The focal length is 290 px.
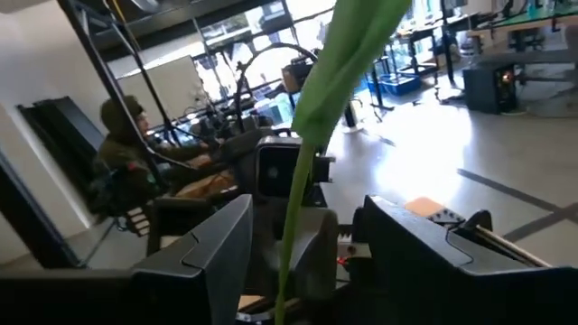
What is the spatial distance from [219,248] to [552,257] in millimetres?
1953

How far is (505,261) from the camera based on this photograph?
0.202ft

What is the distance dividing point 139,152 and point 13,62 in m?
3.42

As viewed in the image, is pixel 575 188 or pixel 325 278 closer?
pixel 325 278

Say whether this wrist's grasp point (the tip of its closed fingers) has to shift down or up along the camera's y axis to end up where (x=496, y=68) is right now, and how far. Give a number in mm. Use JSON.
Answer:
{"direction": "up", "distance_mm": 937}

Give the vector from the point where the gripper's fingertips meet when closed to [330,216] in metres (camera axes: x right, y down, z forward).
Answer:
(0.019, 0.019, 0.086)

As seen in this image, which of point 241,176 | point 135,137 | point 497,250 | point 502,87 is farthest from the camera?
point 502,87

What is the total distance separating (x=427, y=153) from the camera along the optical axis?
110.54 inches

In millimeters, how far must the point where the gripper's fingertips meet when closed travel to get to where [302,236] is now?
74

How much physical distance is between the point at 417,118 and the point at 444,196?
180.5 centimetres

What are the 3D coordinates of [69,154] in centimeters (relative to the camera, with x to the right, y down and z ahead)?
(-282.6, -6.3, 377.7)

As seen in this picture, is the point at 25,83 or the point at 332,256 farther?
the point at 25,83

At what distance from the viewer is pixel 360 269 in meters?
0.63

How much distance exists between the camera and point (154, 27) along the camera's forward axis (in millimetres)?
4203

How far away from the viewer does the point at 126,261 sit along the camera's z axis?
269.1 cm

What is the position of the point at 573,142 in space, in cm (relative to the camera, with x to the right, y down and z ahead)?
(216.8, -13.2, 219.3)

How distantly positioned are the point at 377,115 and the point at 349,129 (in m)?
0.52

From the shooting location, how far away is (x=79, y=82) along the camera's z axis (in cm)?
400.8

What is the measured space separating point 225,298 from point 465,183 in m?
2.52

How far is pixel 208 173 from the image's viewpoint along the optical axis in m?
1.63

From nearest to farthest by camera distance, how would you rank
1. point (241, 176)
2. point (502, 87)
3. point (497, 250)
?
point (241, 176), point (497, 250), point (502, 87)

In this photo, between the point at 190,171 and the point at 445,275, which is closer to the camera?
the point at 445,275

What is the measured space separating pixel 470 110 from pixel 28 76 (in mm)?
5510

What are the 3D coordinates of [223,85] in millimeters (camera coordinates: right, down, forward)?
(-962, -1125, 4432)

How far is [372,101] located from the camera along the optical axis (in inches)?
190.20

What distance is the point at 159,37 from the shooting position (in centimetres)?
429.1

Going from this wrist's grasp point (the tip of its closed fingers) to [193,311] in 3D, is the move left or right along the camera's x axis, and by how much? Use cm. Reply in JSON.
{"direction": "left", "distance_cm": 2.8}
